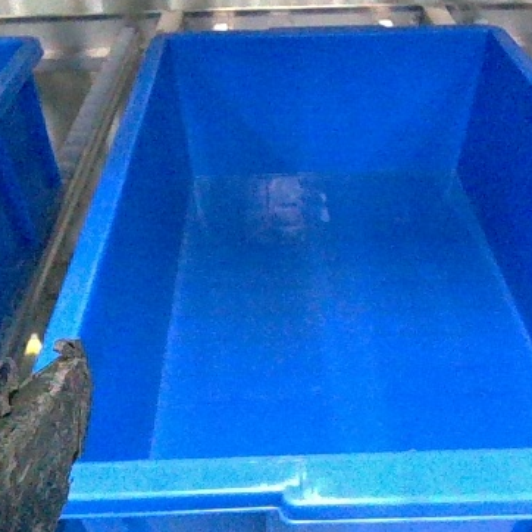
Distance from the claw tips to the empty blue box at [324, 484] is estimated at 141 millimetres.
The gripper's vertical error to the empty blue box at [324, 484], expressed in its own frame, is 120 millimetres down.
